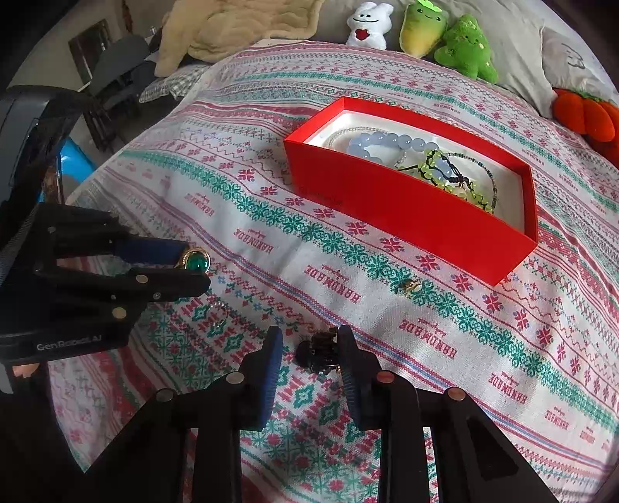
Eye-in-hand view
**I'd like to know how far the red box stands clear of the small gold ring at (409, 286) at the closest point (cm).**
2.5

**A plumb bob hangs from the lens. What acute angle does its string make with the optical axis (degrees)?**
35

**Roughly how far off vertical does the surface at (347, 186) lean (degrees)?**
1

